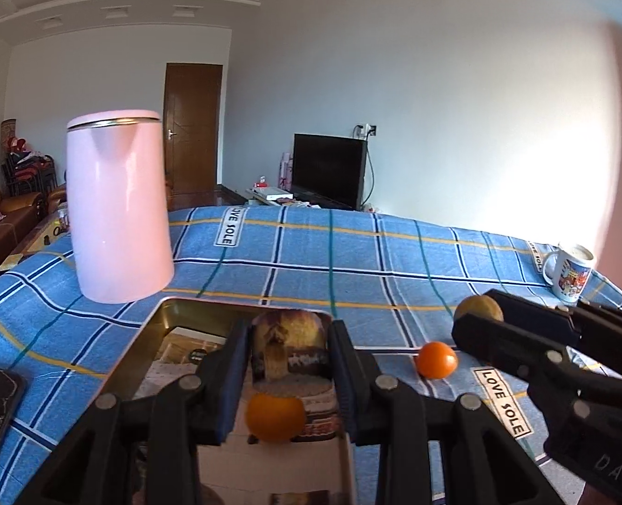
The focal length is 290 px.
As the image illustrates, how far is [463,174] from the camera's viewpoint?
126.5 centimetres

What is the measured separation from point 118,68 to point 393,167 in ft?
12.609

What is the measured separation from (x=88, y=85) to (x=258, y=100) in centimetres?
246.2

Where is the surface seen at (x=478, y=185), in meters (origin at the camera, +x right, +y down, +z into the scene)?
(0.834, -0.327, 1.205)

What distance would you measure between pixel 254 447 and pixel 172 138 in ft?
14.342

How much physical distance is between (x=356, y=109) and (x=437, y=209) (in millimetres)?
898

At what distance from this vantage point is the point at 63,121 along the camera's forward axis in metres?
2.419

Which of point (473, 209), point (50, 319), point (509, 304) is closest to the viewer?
point (509, 304)

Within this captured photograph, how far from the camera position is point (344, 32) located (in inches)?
65.56

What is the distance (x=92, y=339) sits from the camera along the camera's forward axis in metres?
0.202

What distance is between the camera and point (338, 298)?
0.343 m

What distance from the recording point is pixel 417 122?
4.644ft

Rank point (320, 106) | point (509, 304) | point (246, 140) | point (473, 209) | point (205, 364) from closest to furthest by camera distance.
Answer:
point (205, 364) < point (509, 304) < point (473, 209) < point (320, 106) < point (246, 140)

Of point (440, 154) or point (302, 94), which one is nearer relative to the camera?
point (440, 154)

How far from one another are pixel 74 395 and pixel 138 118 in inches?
10.53

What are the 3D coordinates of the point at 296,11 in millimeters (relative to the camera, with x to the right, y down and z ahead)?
(-82, -2369, 2049)

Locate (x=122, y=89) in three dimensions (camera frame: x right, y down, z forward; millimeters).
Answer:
(-2533, -2290, 2802)

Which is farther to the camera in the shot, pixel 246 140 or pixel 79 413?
pixel 246 140

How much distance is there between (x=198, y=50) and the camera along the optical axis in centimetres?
321.8

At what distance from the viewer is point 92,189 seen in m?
0.224

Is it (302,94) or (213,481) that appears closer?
(213,481)

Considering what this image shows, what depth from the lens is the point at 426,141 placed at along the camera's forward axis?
1.399 metres

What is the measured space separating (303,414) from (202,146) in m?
4.476
